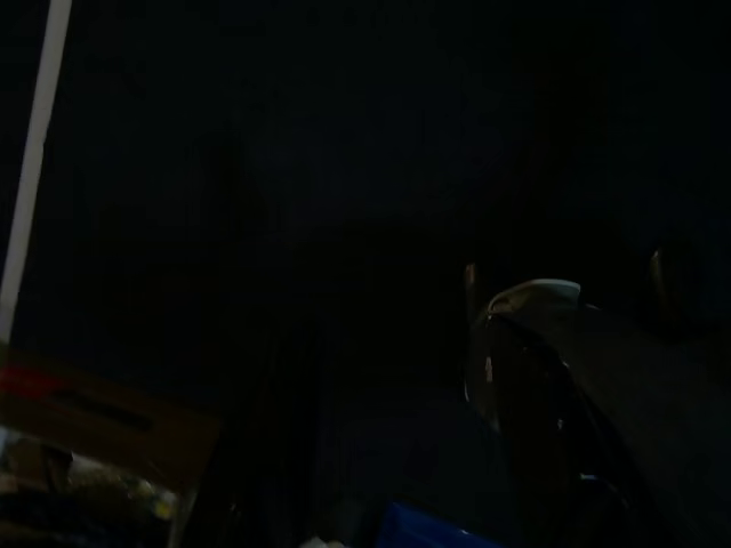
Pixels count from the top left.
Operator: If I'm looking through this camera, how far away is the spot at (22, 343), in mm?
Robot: ~562 mm
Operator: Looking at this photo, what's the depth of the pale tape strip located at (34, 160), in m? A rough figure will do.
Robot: ~0.55 m
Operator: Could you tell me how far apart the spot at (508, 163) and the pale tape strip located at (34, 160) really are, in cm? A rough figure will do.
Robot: ~55 cm
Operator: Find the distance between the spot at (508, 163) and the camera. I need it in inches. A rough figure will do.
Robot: ~20 in
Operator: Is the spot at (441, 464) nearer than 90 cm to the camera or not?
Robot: yes
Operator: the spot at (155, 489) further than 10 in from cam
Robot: yes
